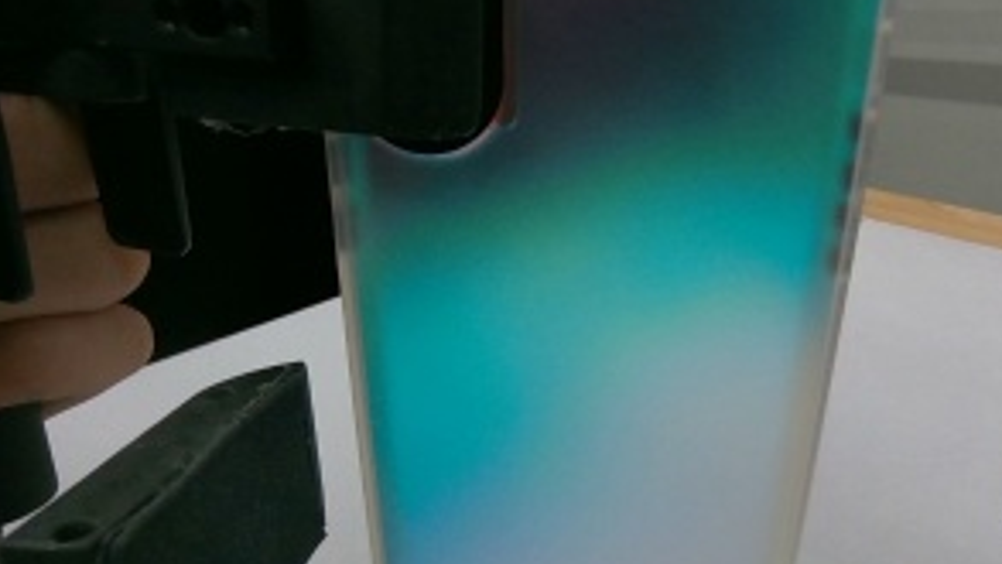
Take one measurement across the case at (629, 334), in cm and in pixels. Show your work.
Actual span ~ 6.0 cm
Edges: (350, 334), (836, 334)
Span in pixels = 836 - 350 = 486 px
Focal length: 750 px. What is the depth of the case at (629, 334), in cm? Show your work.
Depth = focal length * actual span / span in pixels = 750 * 6.0 / 486 = 9.3 cm
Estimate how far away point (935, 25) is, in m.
1.436
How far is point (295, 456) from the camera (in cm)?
10.5
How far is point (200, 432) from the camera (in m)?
0.089
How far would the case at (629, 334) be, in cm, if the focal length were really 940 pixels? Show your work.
Depth = focal length * actual span / span in pixels = 940 * 6.0 / 486 = 11.6 cm
